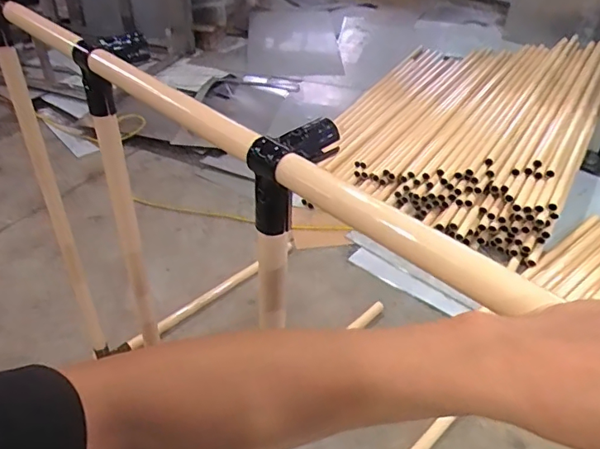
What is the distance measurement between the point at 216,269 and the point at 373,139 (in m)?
0.84

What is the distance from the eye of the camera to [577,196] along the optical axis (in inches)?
73.36

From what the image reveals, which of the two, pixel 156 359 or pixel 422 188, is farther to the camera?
pixel 422 188

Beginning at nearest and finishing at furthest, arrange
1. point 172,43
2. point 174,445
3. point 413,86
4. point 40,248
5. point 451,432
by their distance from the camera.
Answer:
point 174,445, point 451,432, point 40,248, point 413,86, point 172,43

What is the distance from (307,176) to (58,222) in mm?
769

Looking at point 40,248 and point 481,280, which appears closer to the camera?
point 481,280

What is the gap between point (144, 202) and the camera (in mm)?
1701

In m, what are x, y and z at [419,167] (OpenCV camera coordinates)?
(0.396, -0.188, 1.718)

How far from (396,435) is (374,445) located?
51mm

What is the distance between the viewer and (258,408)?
286 millimetres

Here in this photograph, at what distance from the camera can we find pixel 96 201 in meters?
1.70

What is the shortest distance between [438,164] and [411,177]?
108 millimetres

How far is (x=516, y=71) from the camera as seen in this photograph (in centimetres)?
221.3

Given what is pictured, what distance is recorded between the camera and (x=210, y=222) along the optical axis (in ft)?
5.26

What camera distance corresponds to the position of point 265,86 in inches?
88.64

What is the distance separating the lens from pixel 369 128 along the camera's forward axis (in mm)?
2049

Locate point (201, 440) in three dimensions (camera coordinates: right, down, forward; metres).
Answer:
(-0.057, 0.126, 0.301)

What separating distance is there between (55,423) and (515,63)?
2.40m

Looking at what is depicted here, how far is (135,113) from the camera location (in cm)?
193.1

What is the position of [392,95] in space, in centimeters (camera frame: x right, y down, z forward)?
(39.9, -55.6, 222.4)

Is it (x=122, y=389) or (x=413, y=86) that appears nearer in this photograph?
(x=122, y=389)

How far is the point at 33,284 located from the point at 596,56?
227.2cm

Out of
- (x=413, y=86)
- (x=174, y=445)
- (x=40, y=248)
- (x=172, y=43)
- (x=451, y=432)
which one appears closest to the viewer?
(x=174, y=445)
